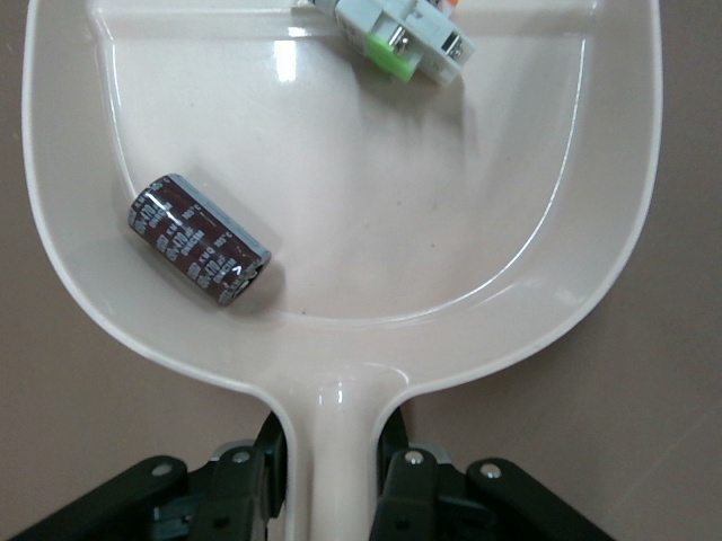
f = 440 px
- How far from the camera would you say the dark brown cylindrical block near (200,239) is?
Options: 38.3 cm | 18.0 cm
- 18.0 cm
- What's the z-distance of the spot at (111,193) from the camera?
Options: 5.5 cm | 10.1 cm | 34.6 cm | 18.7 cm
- 18.7 cm
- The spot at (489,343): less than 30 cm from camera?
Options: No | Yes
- Yes
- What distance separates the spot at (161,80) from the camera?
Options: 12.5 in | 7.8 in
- 7.8 in
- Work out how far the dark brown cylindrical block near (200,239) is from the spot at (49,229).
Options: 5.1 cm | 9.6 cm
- 5.1 cm
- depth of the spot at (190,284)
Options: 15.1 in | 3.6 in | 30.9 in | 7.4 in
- 7.4 in
